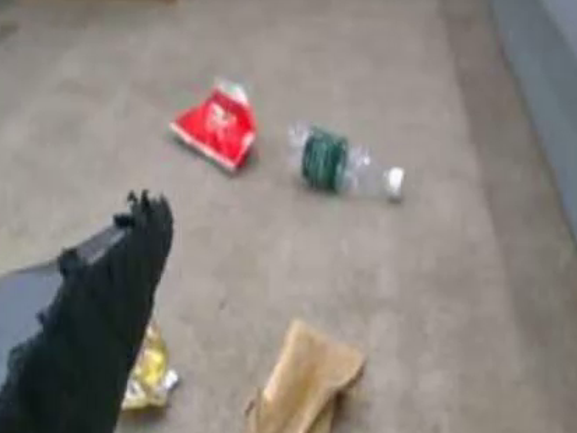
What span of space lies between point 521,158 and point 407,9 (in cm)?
71.5

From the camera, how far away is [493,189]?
1010 millimetres

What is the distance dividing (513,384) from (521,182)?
392mm

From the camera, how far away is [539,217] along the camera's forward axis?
0.942 meters

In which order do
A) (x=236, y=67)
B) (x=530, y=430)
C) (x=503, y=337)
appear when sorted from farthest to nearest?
1. (x=236, y=67)
2. (x=503, y=337)
3. (x=530, y=430)

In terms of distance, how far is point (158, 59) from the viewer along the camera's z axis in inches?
56.63

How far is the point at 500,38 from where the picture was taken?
148.0 centimetres

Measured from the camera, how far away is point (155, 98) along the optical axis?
1277 millimetres

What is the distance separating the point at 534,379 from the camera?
0.699 meters

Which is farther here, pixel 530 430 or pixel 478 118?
pixel 478 118

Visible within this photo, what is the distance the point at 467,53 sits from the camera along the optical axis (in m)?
1.460

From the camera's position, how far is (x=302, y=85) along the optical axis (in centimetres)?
132.5

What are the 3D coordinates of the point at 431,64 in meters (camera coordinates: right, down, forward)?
(0.306, -0.241, 1.419)

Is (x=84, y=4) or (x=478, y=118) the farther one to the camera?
(x=84, y=4)

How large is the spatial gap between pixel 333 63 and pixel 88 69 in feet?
1.558

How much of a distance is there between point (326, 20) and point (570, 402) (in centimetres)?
111.3

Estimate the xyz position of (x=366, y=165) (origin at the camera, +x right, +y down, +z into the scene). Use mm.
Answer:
(119, -56, 997)

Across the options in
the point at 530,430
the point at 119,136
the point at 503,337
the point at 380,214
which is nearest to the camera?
the point at 530,430

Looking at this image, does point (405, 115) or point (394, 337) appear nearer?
point (394, 337)

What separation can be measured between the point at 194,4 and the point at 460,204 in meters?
0.961

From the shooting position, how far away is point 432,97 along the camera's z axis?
1.277 metres

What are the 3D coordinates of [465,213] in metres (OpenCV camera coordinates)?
(0.258, -0.003, 0.957)

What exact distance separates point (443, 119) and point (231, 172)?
1.318ft
